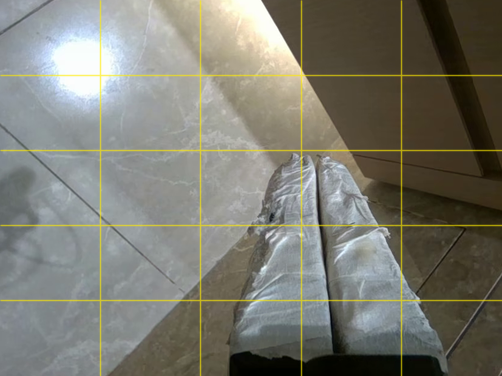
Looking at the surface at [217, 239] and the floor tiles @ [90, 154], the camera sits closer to the floor tiles @ [90, 154].
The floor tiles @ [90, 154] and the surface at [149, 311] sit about 34.7 cm from each other.
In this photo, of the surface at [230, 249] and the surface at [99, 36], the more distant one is the surface at [230, 249].
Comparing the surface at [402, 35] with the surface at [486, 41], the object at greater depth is the surface at [402, 35].
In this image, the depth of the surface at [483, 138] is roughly 47.0 cm.
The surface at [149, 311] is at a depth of 84.0 cm.
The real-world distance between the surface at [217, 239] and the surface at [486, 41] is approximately 65.2 cm.
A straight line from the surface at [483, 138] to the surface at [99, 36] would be 63.5 cm long.
